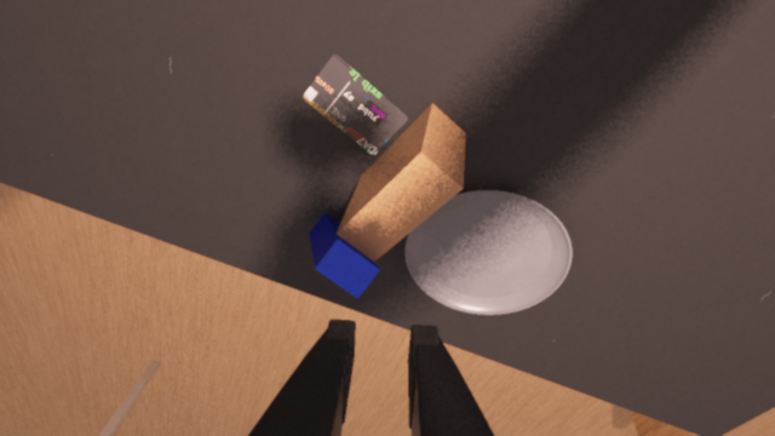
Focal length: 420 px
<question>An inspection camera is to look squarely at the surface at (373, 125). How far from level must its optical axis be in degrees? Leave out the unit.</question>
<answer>90</answer>
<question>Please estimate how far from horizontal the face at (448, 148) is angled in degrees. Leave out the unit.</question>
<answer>90</answer>
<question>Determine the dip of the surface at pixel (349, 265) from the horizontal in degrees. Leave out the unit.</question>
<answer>34</answer>
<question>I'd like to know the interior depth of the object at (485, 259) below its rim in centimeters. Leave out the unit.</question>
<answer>1</answer>
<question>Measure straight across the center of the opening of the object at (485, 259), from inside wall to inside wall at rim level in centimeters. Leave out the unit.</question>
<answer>17</answer>
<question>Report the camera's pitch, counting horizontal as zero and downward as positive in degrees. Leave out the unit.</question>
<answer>53</answer>
